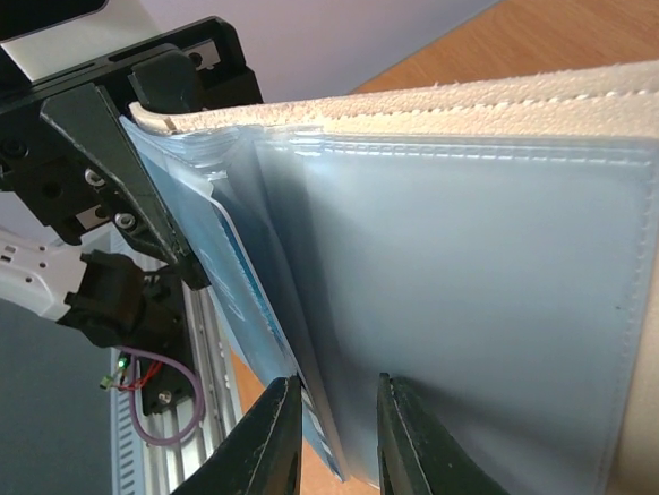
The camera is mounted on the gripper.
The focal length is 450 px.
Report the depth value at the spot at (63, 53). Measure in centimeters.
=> 15.9 centimeters
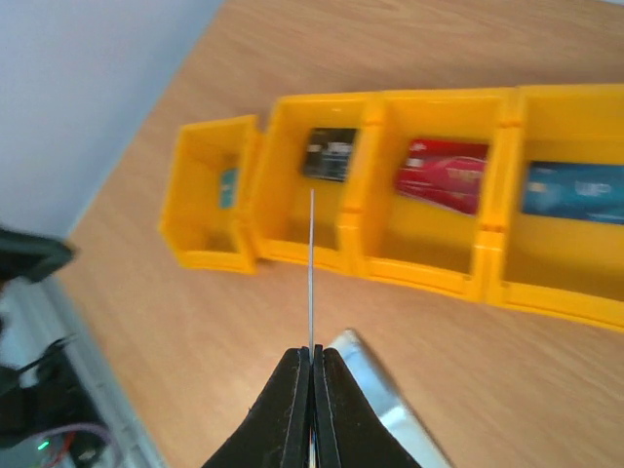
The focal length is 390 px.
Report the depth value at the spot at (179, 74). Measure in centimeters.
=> 64.5 centimeters
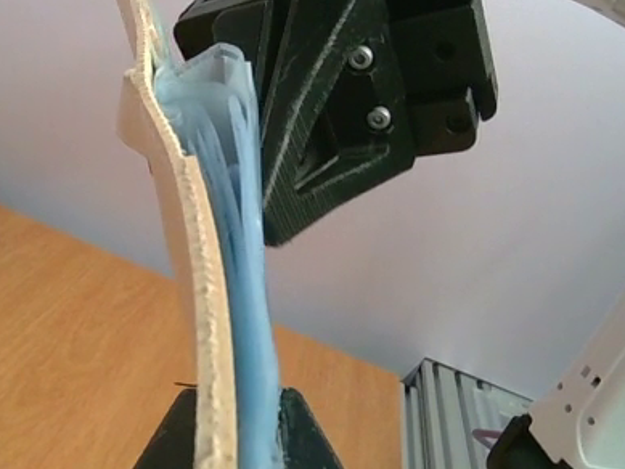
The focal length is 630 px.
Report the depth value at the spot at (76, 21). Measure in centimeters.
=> 71.9 centimeters
